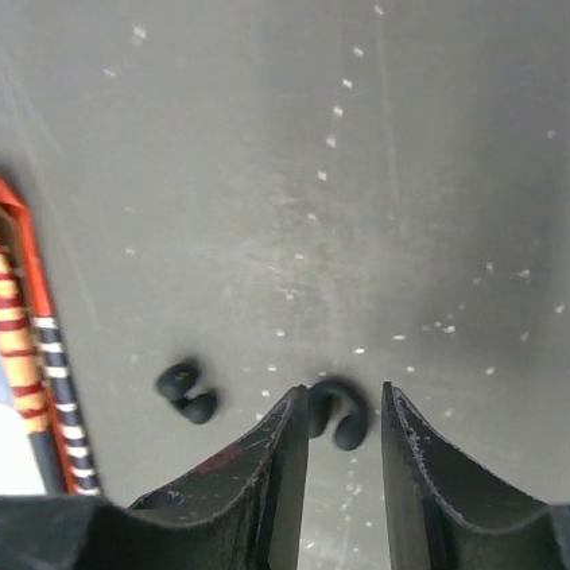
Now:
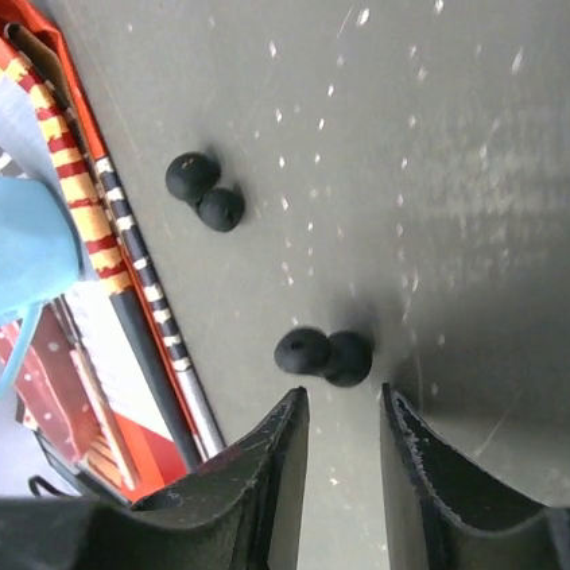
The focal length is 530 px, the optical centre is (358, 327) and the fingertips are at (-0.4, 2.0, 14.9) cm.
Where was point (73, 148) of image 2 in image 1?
[19, 307]
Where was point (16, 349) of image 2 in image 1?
out of view
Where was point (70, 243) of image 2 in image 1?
out of view
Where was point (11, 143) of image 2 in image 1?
out of view
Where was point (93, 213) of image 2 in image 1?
[27, 363]
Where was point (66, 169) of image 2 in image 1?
[8, 324]
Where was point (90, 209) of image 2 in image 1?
[25, 359]
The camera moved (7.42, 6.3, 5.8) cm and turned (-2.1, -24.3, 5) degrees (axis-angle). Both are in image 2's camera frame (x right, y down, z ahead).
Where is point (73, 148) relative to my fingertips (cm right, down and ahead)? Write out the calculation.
In image 1: (19, 307)
Lens distortion: small
With the camera's turn undone = (19, 307) rotated by (2.1, 24.3, -5) degrees = (279, 308)
Shift in x = 279 - 73 = 206 px
Pixels from centre = 279 - 358 = -79 px
Depth = (focal length * move right - pixels from centre * move ahead) / shift = (530 * 7.42 - (-79) * 5.8) / 206 = (3932.6 - (-458.2)) / 206 = 4390.8 / 206 = 21.3 cm
Right of the camera ~ -11.6 cm
Down from the camera ~ -7.3 cm
Offset = (right, down, depth) - fingertips = (-11.6, -7.3, 21.3) - (-0.4, 2.0, 14.9) = (-11.2, -9.3, 6.4) cm
Between the fingers? no
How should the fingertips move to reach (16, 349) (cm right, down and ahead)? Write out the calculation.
In image 1: out of view, so can't triangulate
Depth ~ 26.3 cm
Right of the camera ~ -17.2 cm
Down from the camera ~ 1.1 cm
Offset = (right, down, depth) - fingertips = (-17.2, 1.1, 26.3) - (-0.4, 2.0, 14.9) = (-16.8, -0.9, 11.4) cm
Between the fingers? no
